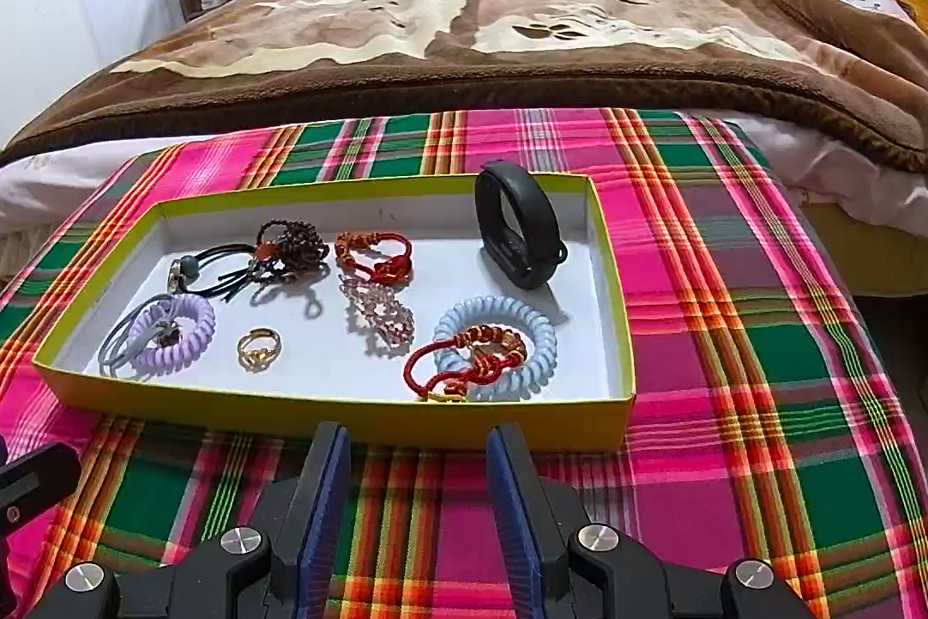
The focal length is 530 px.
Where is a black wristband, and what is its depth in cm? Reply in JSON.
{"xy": [529, 251], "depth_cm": 23.0}
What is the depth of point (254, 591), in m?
0.068
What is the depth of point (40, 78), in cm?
132.5
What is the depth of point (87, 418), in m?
0.231
